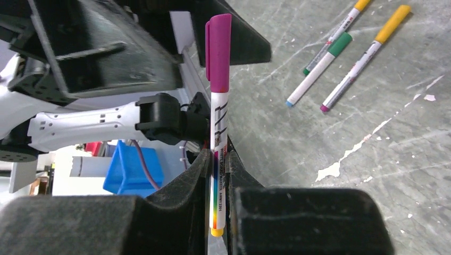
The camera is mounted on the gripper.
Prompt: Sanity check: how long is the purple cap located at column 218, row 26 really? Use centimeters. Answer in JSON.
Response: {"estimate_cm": 4.0}

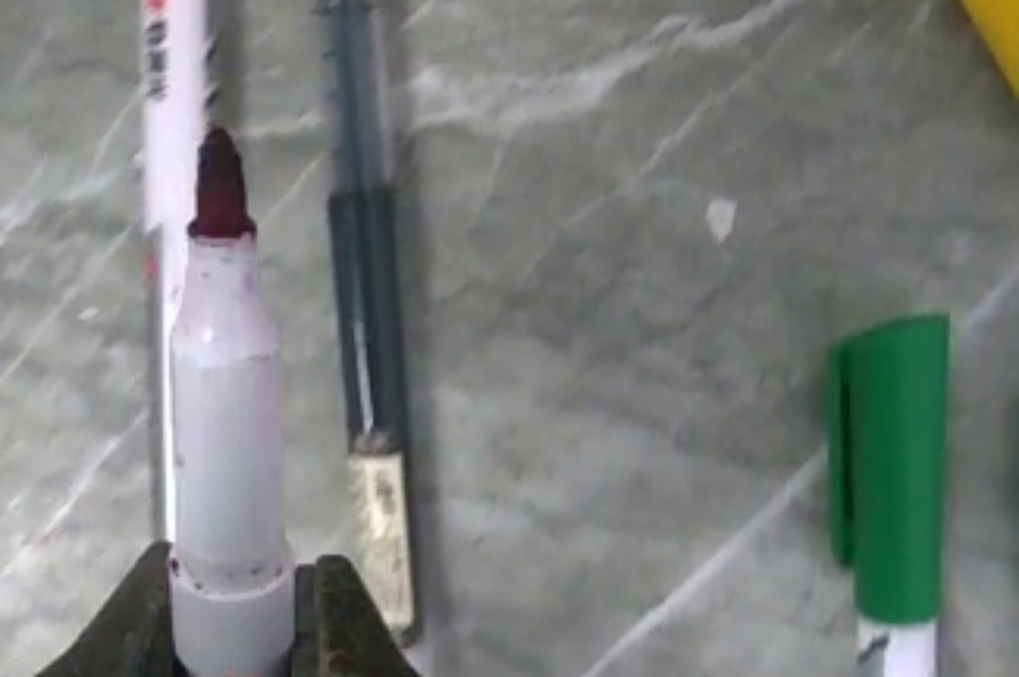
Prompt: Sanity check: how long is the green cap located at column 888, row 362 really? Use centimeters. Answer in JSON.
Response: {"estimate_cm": 4.0}

